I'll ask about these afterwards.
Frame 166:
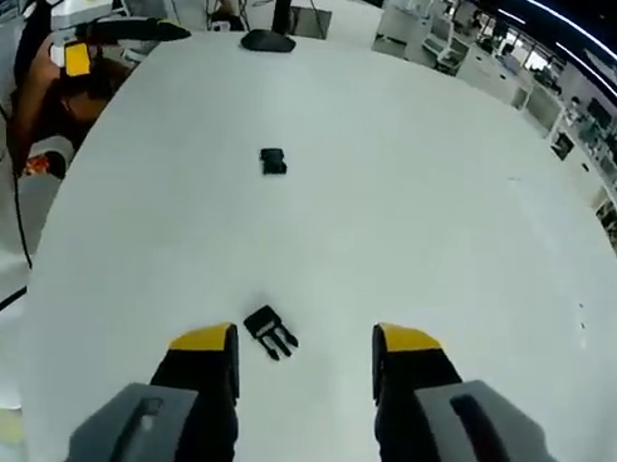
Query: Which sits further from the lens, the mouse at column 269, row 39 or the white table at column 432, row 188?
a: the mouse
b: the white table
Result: a: the mouse
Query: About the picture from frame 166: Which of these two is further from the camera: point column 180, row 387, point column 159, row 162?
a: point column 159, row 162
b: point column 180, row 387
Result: a: point column 159, row 162
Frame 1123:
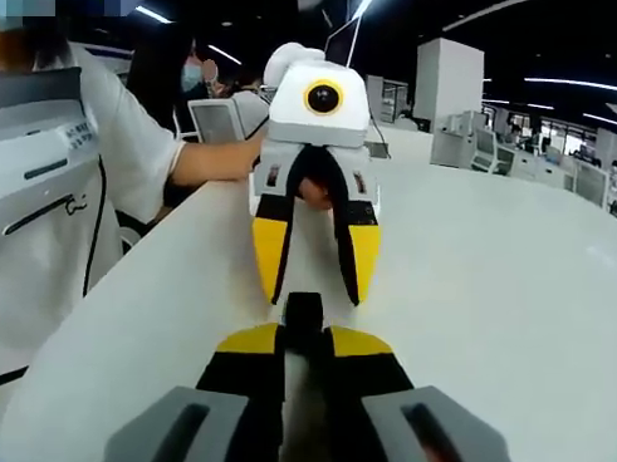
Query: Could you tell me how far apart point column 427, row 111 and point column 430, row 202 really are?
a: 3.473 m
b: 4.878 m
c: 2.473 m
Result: b: 4.878 m
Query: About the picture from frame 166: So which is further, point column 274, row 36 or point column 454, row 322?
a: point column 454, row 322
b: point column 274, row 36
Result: b: point column 274, row 36
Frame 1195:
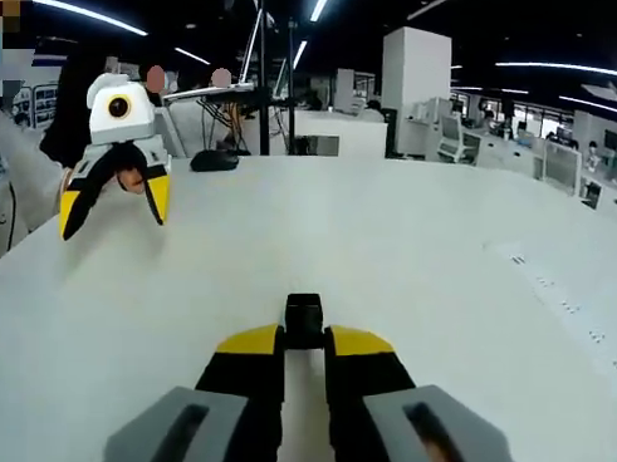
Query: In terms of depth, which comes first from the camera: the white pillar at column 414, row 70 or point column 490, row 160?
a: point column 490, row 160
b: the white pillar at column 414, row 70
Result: a: point column 490, row 160
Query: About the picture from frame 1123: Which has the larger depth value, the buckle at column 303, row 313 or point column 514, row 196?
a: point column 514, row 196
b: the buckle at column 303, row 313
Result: a: point column 514, row 196
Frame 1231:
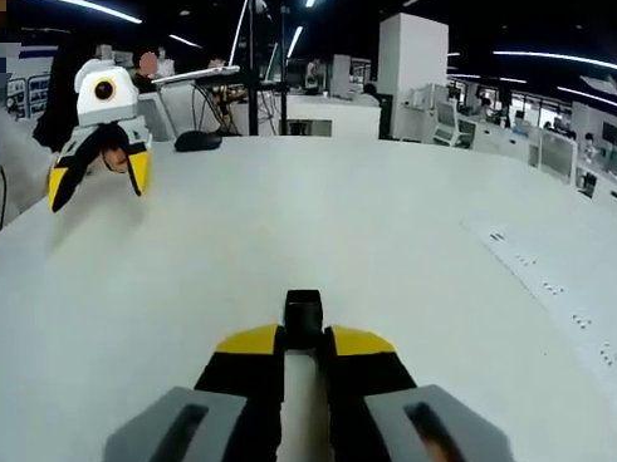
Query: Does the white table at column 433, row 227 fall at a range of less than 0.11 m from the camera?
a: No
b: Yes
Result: a: No
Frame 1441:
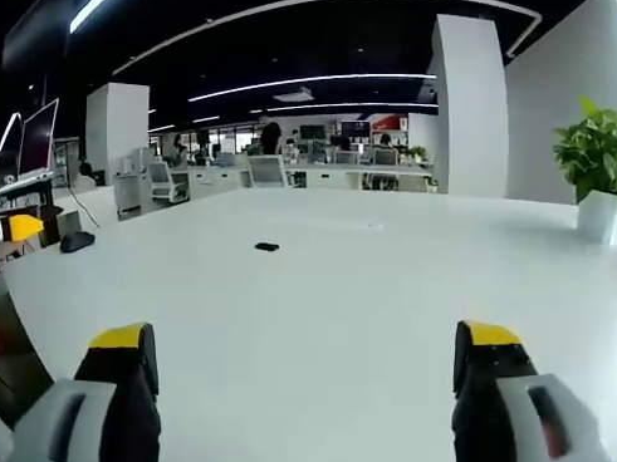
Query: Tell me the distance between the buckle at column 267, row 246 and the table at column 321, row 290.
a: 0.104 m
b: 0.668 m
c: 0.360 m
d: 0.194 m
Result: d: 0.194 m
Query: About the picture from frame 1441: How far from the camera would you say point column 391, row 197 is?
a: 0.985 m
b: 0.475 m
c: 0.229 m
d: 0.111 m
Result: a: 0.985 m
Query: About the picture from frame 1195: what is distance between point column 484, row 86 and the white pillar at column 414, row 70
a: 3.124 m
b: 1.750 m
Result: b: 1.750 m
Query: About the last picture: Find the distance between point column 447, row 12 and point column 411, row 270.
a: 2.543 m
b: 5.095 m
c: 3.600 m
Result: c: 3.600 m
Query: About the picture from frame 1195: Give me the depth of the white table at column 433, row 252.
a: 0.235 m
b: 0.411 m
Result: a: 0.235 m
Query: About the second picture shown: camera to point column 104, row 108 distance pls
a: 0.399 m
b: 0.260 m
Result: b: 0.260 m
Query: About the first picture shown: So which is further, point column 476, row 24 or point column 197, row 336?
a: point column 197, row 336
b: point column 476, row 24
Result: b: point column 476, row 24
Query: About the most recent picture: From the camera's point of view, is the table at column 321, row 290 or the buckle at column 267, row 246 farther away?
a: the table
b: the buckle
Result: b: the buckle
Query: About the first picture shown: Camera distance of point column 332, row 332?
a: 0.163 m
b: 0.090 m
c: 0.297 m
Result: a: 0.163 m
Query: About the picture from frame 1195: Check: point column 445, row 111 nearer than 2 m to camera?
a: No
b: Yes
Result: a: No
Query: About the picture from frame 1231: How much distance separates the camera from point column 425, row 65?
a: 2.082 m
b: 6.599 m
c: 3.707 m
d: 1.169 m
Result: c: 3.707 m
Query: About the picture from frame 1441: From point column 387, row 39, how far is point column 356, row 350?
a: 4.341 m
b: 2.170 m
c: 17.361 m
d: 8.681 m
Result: a: 4.341 m
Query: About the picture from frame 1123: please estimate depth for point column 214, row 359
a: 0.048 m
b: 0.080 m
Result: b: 0.080 m
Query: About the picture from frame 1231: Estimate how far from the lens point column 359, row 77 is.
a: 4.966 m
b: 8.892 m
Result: a: 4.966 m
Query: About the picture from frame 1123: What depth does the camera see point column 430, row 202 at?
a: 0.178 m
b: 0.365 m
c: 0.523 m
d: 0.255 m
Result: b: 0.365 m
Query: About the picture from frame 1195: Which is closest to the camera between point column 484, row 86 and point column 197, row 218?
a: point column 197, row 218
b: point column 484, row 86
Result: a: point column 197, row 218
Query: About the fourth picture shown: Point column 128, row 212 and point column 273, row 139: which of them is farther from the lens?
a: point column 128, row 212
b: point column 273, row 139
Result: b: point column 273, row 139
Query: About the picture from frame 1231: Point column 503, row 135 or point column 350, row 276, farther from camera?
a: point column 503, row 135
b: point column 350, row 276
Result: a: point column 503, row 135
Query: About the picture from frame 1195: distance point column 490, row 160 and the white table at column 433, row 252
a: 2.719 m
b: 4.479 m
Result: a: 2.719 m
